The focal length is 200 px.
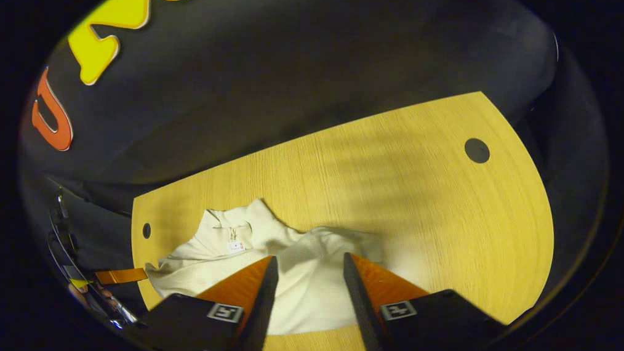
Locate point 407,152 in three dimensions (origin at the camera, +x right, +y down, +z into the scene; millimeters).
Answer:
(176, -47, 333)

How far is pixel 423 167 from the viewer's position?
0.311m

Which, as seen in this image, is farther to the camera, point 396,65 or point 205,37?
point 396,65

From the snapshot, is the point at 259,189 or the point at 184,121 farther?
the point at 259,189

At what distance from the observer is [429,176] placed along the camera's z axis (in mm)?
301

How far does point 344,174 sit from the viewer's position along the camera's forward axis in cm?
34.8

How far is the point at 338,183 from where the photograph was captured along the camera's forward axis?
0.344 m

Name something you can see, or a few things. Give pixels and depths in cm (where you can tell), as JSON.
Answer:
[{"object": "garment", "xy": [285, 263]}, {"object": "worktop", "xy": [439, 220], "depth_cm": 26.5}]

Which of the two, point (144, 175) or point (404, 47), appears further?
point (144, 175)

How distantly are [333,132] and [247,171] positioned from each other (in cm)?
20.7

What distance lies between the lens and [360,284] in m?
0.094

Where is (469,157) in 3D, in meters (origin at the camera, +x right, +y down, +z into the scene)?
(0.303, -0.035, 0.288)

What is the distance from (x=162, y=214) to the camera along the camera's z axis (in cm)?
44.4

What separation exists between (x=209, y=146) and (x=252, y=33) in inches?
11.02

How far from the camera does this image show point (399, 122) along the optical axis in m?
0.364

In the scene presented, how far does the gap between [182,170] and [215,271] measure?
29.8cm

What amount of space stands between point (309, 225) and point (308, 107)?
0.234m

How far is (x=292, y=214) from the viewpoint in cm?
33.8
